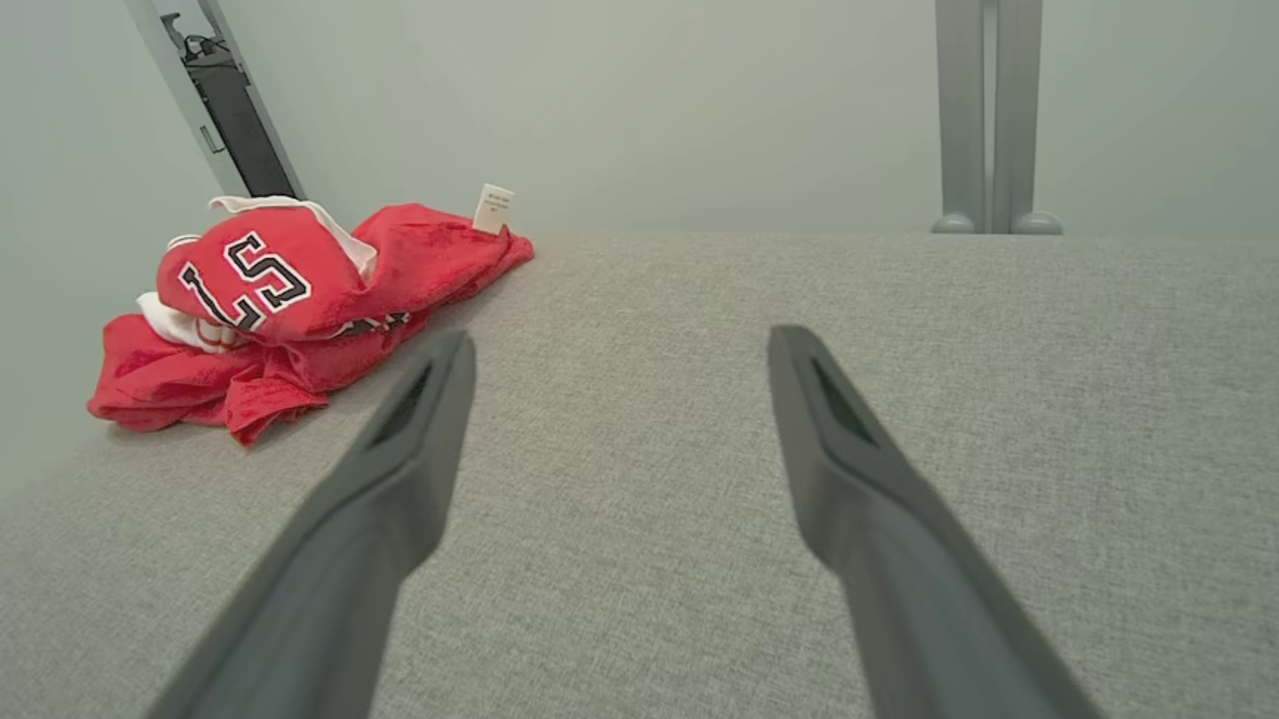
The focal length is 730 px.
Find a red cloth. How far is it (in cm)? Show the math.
Pixel: (261, 276)
Edge pixels: (231, 215), (350, 383)
Size in pixels = √((350 − 231)² + (383 − 215)²) = 206 px
Real size ≈ 12.0 cm
Depth = focal length × real size / size in pixels = 730 × 12.0 / 206 = 42.5 cm
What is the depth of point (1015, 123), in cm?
62.1
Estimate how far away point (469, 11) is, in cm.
85.6
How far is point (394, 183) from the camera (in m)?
1.073
